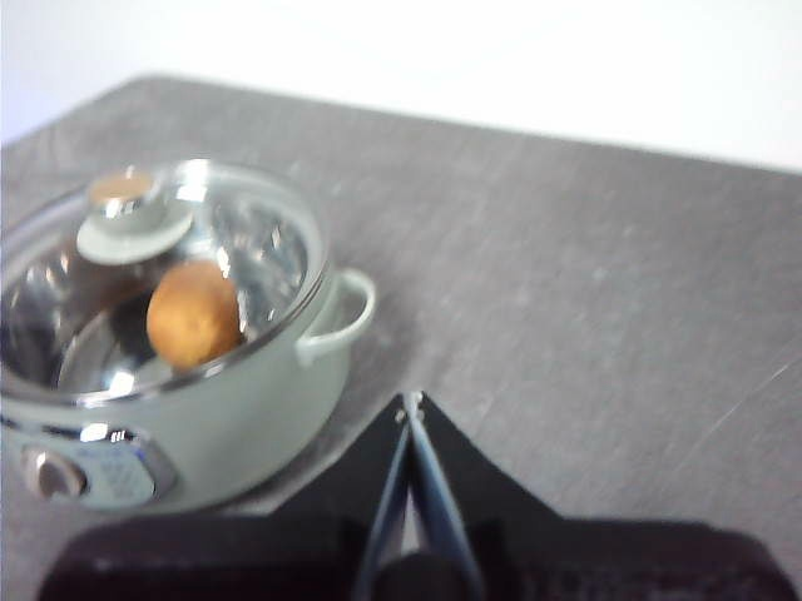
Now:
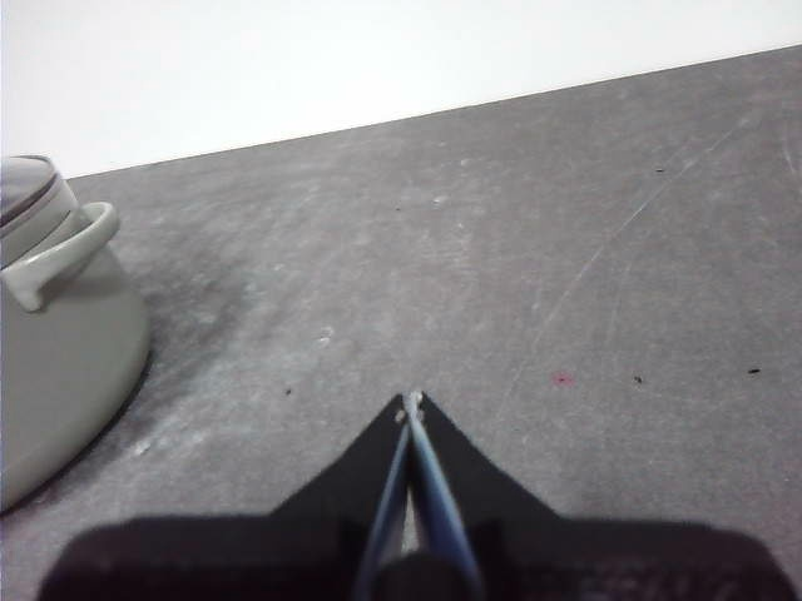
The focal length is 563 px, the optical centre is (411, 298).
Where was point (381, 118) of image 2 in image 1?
[553, 130]
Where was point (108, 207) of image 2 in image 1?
[368, 290]
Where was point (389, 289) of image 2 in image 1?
[542, 371]
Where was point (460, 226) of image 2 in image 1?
[614, 318]
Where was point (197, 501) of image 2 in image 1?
hidden
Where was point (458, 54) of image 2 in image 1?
[652, 98]
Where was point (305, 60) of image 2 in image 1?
[501, 57]
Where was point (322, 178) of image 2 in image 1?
[489, 195]
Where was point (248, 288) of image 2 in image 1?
[419, 317]
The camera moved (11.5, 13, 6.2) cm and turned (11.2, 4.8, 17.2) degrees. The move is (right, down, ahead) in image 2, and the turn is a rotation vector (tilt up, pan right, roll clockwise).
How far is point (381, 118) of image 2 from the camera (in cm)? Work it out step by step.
In image 1: (553, 130)
Lens distortion: small
Corrected for the turn = (553, 130) rotated by (-11.2, -4.8, -17.2) degrees = (463, 219)
Disparity in y = 219 - 118 = 101 px
Pixels from centre = 219 - 298 = -79 px
Depth = (focal length · move down - pixels from centre · move ahead) / disparity = (563 · 13 - (-79) · 6.2) / 101 = (7319 - (-489.8)) / 101 = 7808.8 / 101 = 77.3 cm
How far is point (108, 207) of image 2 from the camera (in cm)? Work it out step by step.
In image 1: (368, 290)
Lens distortion: small
Corrected for the turn = (368, 290) rotated by (-11.2, -4.8, -17.2) degrees = (336, 421)
Disparity in x = 336 - 108 = 228 px
Pixels from centre = 336 - 411 = -75 px
Depth = (focal length · move right - pixels from centre · move ahead) / disparity = (563 · 11.5 - (-75) · 6.2) / 228 = (6474.5 - (-465)) / 228 = 6939.5 / 228 = 30.4 cm
